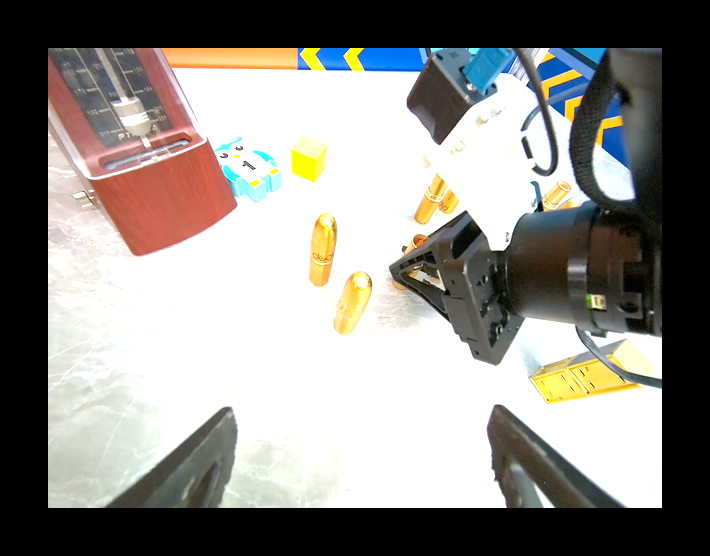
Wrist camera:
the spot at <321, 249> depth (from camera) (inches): 7.5
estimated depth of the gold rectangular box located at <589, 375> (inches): 7.1
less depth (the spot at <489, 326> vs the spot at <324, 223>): spot at <489, 326>
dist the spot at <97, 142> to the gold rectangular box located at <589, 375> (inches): 14.1
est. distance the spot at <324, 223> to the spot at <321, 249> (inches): 0.8
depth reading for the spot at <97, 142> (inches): 6.5
